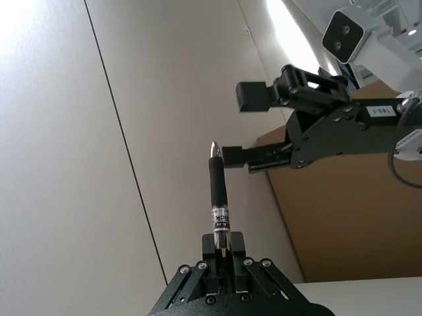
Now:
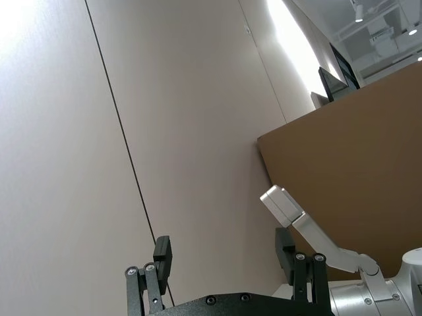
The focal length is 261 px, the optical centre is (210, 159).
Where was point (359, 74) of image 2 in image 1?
[358, 74]
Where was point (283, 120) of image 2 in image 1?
[283, 121]
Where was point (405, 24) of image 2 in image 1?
[405, 24]
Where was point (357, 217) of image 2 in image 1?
[357, 218]
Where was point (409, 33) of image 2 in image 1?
[409, 34]
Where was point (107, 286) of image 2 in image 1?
[106, 288]
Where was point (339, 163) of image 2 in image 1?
[339, 164]
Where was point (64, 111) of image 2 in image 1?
[64, 112]
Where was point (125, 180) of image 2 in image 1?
[125, 181]
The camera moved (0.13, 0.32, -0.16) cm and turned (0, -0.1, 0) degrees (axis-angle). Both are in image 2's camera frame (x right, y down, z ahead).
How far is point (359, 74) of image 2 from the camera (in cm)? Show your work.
Same point in image 1: (358, 74)
Lens distortion: small
Corrected for the turn = (358, 74) rotated by (0, 0.1, 0) degrees = (359, 74)
Disparity in x = 359 - 359 = 0 px, too small to triangulate
Depth by eye ≈ 376.3 cm
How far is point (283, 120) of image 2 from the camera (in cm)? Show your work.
Same point in image 1: (283, 121)
Lens distortion: small
Corrected for the turn = (283, 121) rotated by (0, 0.1, 0) degrees = (283, 121)
Disparity in y = 121 - 120 = 1 px, too small to triangulate
Depth by eye ≈ 139.6 cm
